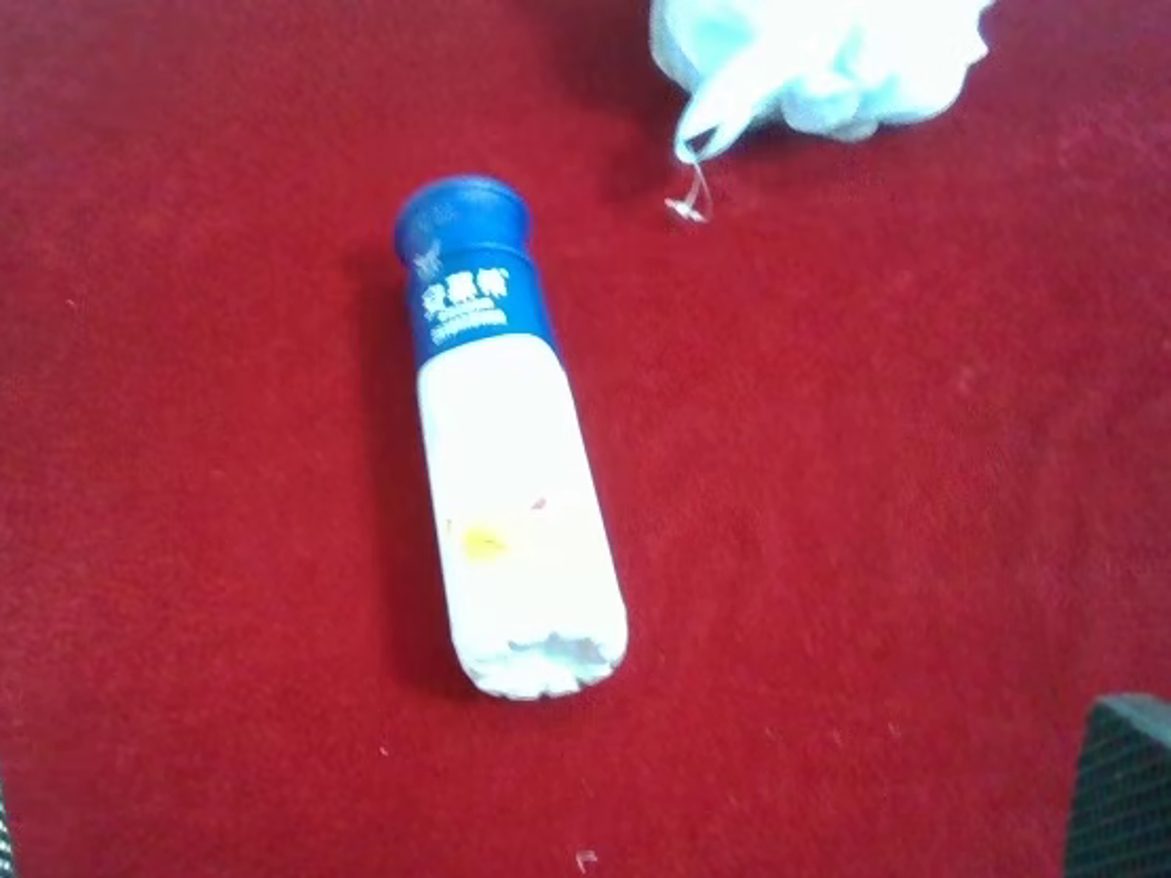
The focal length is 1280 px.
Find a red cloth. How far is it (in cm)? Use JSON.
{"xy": [127, 549], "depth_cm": 40.9}
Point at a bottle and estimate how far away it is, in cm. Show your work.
Position in the image: (526, 560)
Endpoints: (427, 456), (576, 419)
Apparent size = sqrt((576 - 427)^2 + (456 - 419)^2) = 154 px
Physical size ≈ 4.7 cm
Depth = focal length * physical size / apparent size = 1280 * 4.7 / 154 = 39.1 cm
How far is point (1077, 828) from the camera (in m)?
0.12
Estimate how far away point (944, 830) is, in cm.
36.3
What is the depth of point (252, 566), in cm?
40.6
